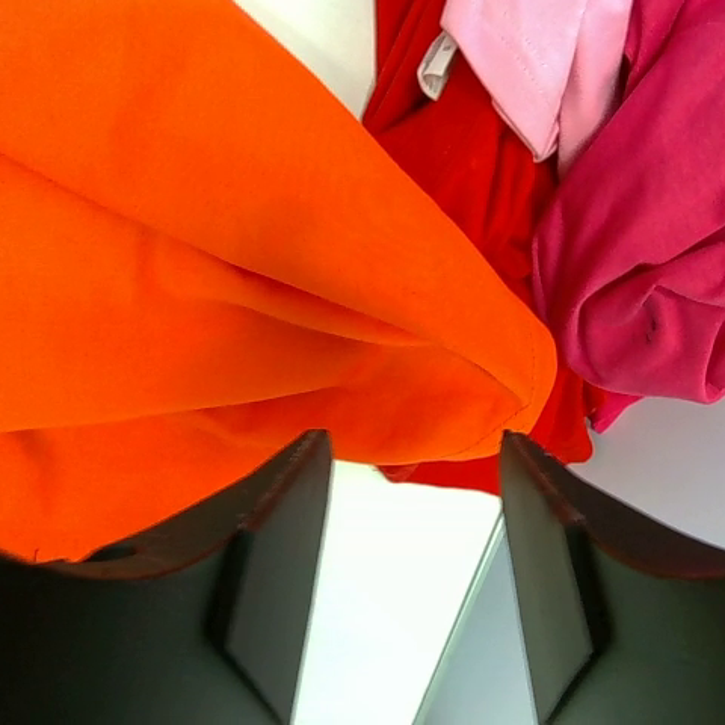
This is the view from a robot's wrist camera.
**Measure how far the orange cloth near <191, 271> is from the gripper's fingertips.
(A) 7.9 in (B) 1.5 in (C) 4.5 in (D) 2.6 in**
C

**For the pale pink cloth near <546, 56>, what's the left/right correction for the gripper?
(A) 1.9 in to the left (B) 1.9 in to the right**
B

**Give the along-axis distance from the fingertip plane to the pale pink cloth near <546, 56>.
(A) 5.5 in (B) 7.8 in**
A

